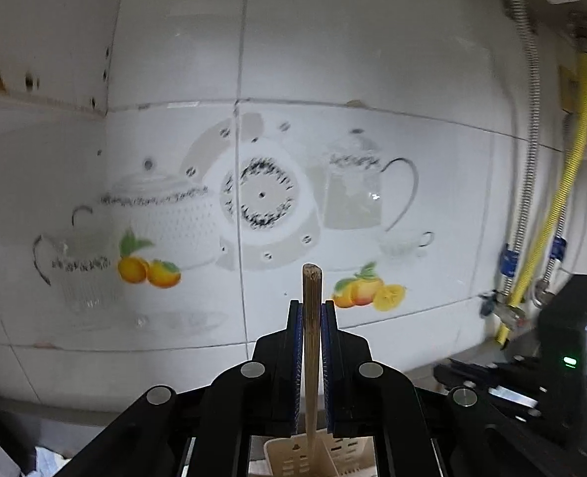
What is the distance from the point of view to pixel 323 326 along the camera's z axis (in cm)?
10.8

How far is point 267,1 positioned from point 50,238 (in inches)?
12.40

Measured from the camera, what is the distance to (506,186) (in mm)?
365

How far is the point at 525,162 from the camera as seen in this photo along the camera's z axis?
14.33 inches

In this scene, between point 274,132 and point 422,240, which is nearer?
point 274,132

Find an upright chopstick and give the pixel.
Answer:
(311, 348)

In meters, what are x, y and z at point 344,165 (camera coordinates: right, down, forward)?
(0.050, -0.073, 0.295)

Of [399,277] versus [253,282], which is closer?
[253,282]

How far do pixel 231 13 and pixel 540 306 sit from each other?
2.124ft

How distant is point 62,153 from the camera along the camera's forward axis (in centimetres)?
21.9

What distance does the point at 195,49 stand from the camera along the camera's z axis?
226 mm

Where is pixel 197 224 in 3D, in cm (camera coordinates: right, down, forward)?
(-9.0, -1.3, 27.6)

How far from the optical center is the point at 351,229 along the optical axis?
31.8 cm

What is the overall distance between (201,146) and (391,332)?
0.323 metres

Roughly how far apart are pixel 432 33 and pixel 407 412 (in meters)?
0.378

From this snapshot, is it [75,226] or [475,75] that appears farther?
[475,75]

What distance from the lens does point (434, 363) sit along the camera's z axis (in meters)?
0.428

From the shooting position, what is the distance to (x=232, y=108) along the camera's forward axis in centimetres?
25.2
